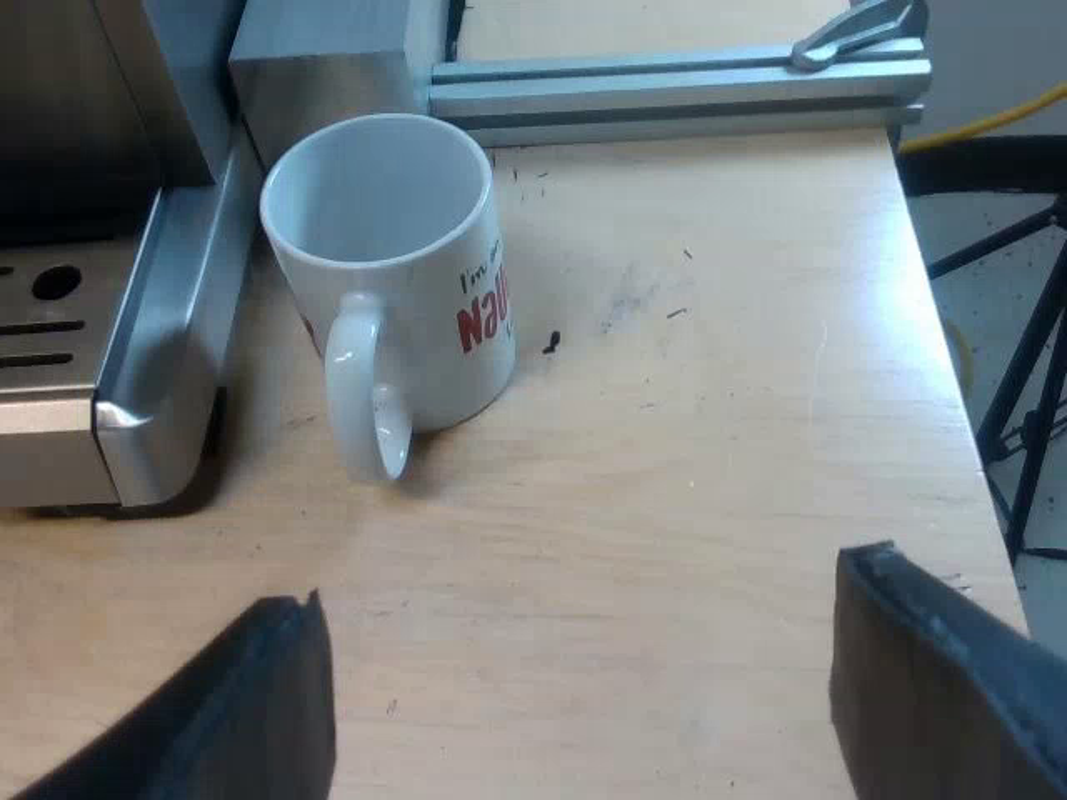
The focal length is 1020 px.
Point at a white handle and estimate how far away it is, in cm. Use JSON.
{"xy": [369, 412], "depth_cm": 33.7}
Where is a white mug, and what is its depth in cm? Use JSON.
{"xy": [379, 207], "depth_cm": 40.8}
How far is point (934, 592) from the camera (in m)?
0.100
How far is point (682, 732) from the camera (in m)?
0.333
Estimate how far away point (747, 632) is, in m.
0.352
